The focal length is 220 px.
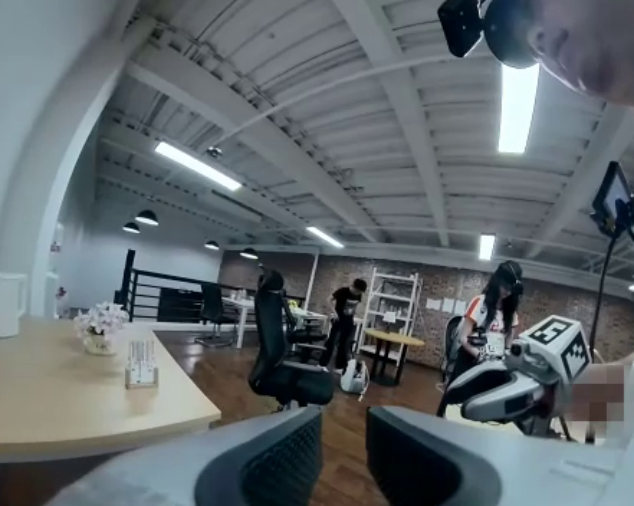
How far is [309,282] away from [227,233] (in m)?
2.146

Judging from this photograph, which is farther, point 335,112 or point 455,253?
point 455,253

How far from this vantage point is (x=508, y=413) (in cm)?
15.2

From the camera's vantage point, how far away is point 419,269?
433.8 centimetres

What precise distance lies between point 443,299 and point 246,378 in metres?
3.900

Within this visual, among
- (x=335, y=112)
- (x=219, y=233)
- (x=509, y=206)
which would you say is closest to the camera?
(x=335, y=112)

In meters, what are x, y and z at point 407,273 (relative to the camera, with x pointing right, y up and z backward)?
(1.924, -0.405, -4.369)

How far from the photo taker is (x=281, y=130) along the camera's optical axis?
2519mm

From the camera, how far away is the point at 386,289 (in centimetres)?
445.9

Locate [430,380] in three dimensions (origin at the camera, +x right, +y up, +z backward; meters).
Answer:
(1.897, -2.076, -2.914)

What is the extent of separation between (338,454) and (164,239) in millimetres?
4899

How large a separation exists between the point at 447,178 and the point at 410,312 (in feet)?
8.587

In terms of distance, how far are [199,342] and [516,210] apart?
5.284 m

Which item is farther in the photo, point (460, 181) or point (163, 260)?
point (163, 260)

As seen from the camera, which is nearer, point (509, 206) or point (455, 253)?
point (509, 206)

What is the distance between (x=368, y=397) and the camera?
7.120 ft

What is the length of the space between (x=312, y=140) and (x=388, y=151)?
3.050ft

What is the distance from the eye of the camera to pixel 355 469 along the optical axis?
101.4cm

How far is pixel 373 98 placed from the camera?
184.0 cm

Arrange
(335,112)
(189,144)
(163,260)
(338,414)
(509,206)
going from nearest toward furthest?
1. (338,414)
2. (335,112)
3. (509,206)
4. (189,144)
5. (163,260)

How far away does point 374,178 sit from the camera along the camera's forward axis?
3117 millimetres

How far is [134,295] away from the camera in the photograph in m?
2.958

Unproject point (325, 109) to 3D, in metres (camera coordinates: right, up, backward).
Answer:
(0.067, 1.494, -2.131)
